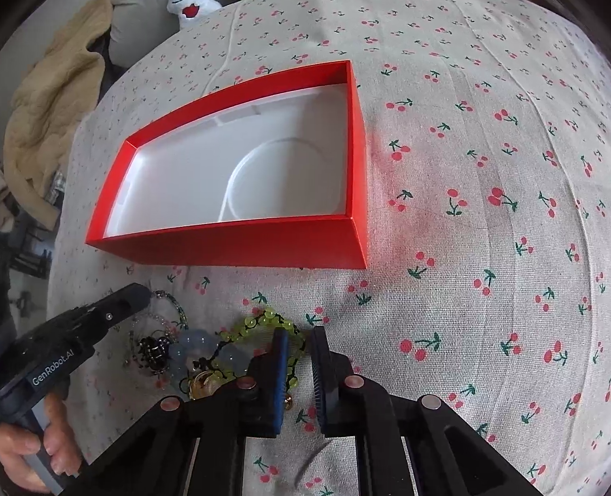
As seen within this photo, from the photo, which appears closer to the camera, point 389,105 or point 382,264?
point 382,264

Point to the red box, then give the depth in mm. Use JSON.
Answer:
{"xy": [234, 245], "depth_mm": 103}

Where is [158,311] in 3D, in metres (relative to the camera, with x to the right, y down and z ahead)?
(-0.106, 0.044, 0.153)

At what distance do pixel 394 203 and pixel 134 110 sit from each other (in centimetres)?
41.7

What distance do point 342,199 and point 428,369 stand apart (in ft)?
0.269

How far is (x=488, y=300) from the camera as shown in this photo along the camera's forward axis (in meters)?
0.090

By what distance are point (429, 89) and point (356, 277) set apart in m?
0.145

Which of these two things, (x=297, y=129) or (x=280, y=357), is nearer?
(x=280, y=357)

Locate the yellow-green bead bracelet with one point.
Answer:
[259, 322]

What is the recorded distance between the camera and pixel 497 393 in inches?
2.93

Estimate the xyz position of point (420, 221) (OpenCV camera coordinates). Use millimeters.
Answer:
(58, -14, 116)

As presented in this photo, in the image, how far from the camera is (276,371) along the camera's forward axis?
75 millimetres

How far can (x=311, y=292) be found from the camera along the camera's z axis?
0.122 metres

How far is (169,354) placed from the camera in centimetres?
13.6

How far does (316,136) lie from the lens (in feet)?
0.356

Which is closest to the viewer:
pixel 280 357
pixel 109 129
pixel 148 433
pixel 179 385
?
pixel 148 433

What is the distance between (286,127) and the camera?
118 mm

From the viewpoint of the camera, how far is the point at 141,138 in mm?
152

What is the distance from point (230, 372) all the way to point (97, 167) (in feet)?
1.346

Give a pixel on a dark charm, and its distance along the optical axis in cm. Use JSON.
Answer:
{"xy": [153, 351], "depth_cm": 13.4}
